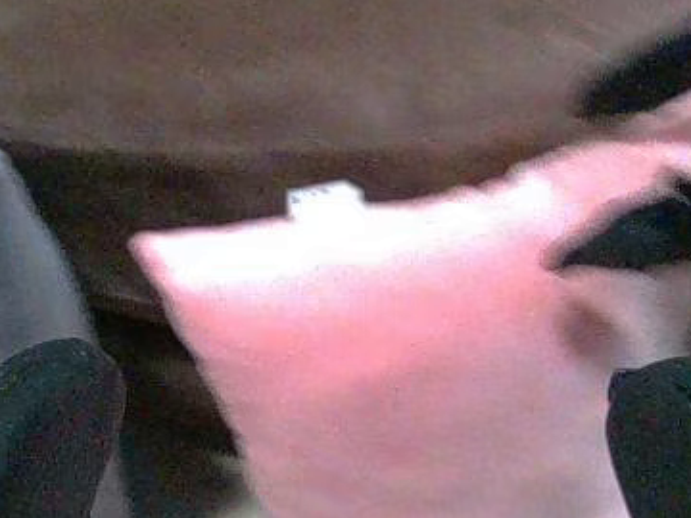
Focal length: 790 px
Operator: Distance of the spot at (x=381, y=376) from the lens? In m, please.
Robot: 0.336
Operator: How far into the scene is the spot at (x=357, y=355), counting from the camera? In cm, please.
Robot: 33.6
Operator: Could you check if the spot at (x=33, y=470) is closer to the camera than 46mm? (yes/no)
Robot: No
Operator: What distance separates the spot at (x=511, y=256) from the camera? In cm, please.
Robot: 31.3
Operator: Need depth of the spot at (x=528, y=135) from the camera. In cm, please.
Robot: 36.7
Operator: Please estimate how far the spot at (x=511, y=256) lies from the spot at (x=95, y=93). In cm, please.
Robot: 22.1
